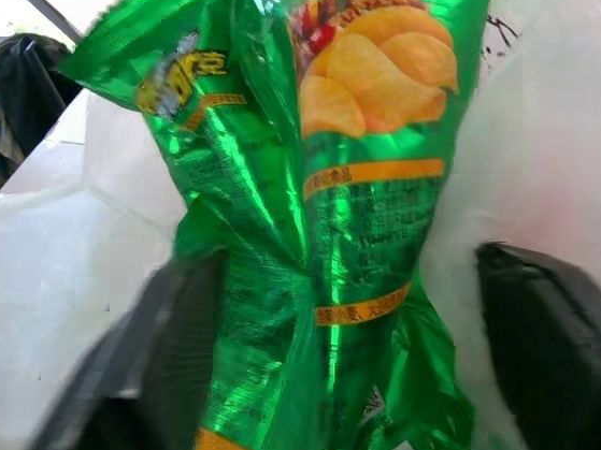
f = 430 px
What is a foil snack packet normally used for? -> It is used to hold snack food and keep it fresh until it is eaten.
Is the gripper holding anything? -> The dark fingers are open on either side of the shiny green packet, and they don't clearly grip it.
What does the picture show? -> A shiny green foil snack packet with orange bands and a picture of crisps lies on a whitish surface, with blurry dark gripper fingers on either side.
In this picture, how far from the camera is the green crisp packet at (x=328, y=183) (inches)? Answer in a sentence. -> The green crisp packet at (x=328, y=183) has a depth from the camera of 3.2 inches.
